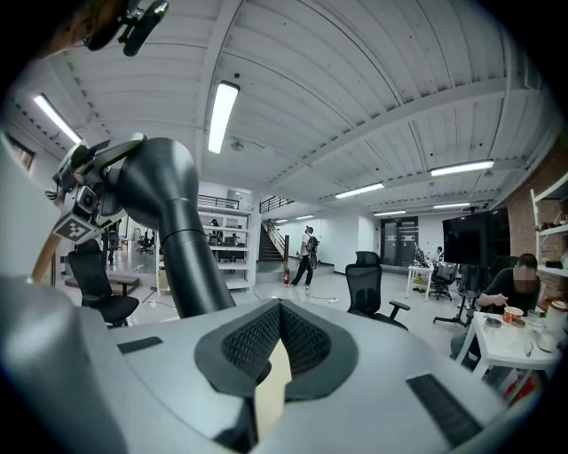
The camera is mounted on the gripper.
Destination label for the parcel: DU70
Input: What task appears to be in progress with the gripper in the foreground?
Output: No clear task is evident.
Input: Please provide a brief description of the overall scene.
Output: The photo shows a spacious indoor workspace with a white ceiling, bright strip lights and several black office chairs. Grey and black robotic equipment fills the foreground, while one person stands in the background and another sits by a white table on the right. Shelves, a staircase and a large dark screen are also visible.
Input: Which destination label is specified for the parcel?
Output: DU70
Input: Given the point at (270,215) and the point at (373,314), return the one closer to the camera.
Output: The point at (373,314)
Input: Based on this photo, what's the distance between the lamp at (224,117) and the point at (323,262)? A rough figure will do.
Output: 5.9m
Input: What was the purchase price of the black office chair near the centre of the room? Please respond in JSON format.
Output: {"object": "black office chair", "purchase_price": null, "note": "The price cannot be determined from the photo."}
Input: How far apart are the point at (309,162) and the point at (270,215) in real space, point to point? A rough figure will do.
Output: 4.2m
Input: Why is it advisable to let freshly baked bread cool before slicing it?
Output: Cooling allows the crumb to set, so the bread slices cleanly without becoming gummy.
